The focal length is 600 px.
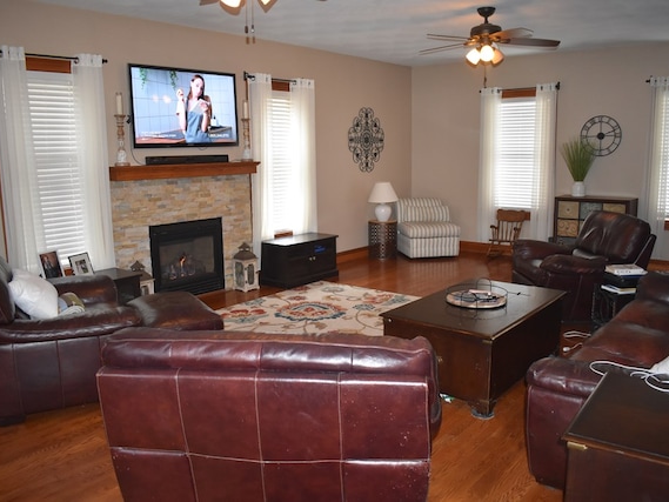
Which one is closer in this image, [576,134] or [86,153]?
[86,153]

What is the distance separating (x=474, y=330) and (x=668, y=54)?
5724 millimetres

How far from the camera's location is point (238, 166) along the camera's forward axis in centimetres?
648

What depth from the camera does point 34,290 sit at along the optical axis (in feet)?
12.3

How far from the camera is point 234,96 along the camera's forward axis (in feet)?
21.6

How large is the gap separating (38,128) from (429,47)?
184 inches

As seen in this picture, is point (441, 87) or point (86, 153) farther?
point (441, 87)

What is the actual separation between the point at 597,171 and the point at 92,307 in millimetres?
6513

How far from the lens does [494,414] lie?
3624 mm

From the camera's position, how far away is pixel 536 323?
404 cm

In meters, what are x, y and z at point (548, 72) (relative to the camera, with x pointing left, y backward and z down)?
(-2.90, -8.11, -2.42)

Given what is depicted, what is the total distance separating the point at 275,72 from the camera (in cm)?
709

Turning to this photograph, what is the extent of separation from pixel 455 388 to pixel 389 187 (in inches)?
203

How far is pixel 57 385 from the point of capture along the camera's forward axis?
355 cm

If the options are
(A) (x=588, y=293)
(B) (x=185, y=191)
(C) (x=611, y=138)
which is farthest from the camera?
(C) (x=611, y=138)

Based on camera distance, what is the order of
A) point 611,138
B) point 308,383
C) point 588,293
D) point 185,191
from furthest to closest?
1. point 611,138
2. point 185,191
3. point 588,293
4. point 308,383

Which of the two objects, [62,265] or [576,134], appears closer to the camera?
[62,265]

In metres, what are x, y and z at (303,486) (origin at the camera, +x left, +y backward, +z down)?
(0.11, -2.23, 0.87)

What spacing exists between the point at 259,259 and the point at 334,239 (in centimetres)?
100

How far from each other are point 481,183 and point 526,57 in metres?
1.84

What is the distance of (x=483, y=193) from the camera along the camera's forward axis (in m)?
8.80

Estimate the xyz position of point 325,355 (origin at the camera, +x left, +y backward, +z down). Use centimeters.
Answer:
(3, -210, 37)

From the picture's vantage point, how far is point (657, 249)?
7628mm
